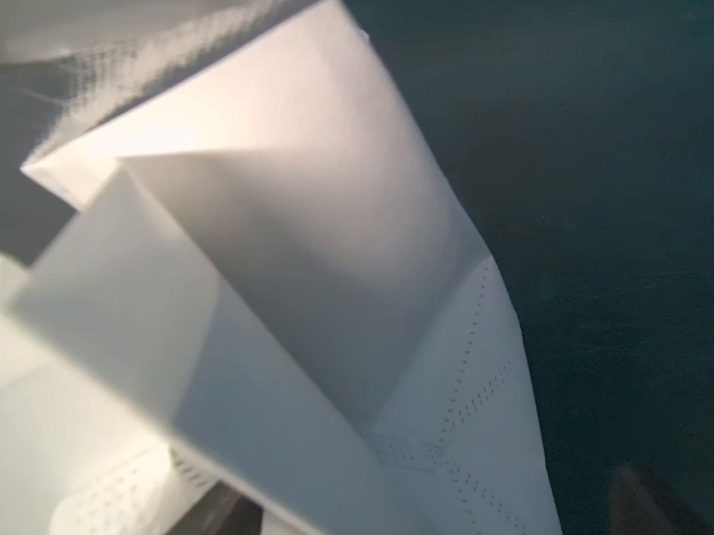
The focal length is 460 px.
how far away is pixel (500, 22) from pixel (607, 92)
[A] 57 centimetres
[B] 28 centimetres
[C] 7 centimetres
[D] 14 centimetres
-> [D] 14 centimetres
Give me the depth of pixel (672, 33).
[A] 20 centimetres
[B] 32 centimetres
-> [B] 32 centimetres
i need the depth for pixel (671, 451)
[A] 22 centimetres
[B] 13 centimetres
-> [A] 22 centimetres
